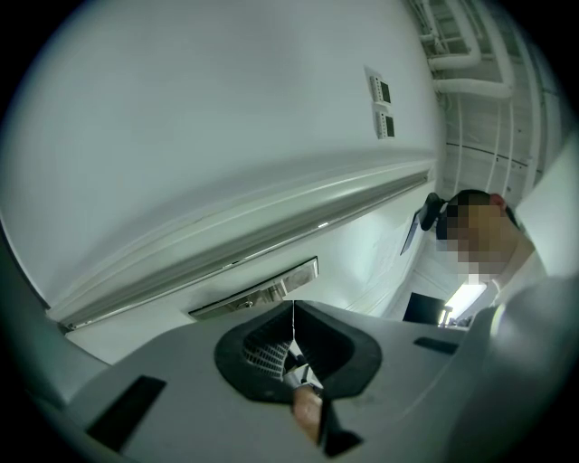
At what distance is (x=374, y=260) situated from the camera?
1.672 feet

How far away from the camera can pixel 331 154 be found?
0.269 meters

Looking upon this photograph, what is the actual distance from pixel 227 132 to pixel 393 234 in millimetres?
650

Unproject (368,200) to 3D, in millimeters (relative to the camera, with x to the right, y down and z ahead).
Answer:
(219, -93, 349)

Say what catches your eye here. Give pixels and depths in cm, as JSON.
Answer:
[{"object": "metal latch plate", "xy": [257, 292], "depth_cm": 29.4}]

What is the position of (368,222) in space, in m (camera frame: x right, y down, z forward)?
(0.235, -0.034, 0.379)

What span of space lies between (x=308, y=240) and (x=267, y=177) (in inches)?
6.26

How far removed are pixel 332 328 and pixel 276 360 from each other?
6.2 centimetres

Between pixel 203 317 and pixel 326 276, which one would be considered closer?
pixel 203 317

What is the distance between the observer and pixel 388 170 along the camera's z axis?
34.5 cm

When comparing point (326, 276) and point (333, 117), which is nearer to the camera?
point (333, 117)

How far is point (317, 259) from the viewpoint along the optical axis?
343 millimetres

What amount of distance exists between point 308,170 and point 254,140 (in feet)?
0.390

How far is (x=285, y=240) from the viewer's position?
27.9cm

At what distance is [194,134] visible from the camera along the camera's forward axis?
163 mm

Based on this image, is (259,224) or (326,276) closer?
(259,224)

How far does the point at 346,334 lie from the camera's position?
5.7 centimetres

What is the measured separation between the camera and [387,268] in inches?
24.18
